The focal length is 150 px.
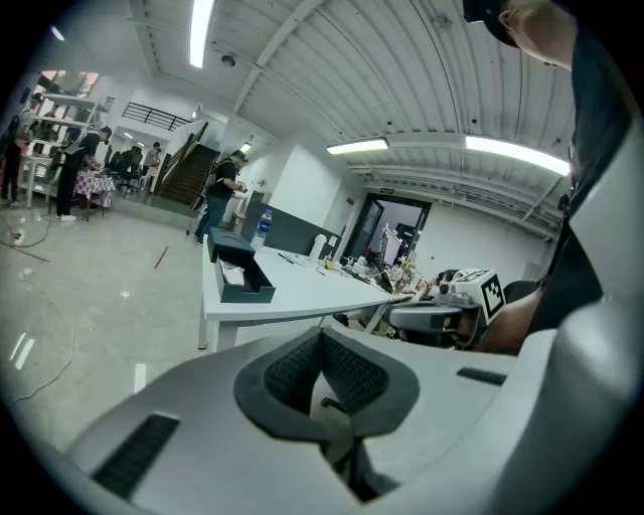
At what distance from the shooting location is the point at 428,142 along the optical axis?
152.2cm

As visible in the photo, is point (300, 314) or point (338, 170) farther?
point (338, 170)

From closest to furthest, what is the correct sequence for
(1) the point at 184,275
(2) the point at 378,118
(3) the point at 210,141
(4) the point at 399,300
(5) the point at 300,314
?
(5) the point at 300,314 → (4) the point at 399,300 → (1) the point at 184,275 → (2) the point at 378,118 → (3) the point at 210,141

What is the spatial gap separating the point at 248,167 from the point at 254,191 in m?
1.661

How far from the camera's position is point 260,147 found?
382.1cm

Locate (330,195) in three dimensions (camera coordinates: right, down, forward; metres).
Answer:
(0.219, -1.441, 3.524)

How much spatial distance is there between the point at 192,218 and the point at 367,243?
175.01 inches

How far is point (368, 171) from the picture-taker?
3.193 metres

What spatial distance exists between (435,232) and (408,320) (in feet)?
12.155

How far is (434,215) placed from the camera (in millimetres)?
2968

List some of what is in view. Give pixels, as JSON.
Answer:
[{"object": "container", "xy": [242, 282]}]

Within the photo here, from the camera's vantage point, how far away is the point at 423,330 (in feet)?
0.519

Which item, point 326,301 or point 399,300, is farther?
point 399,300

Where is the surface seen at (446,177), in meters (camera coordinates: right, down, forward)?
(2.177, -1.358, 2.039)

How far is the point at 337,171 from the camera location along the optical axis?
339.3cm

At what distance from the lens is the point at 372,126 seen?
196.1cm

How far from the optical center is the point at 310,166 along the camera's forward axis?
292.7cm

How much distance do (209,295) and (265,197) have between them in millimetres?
2828
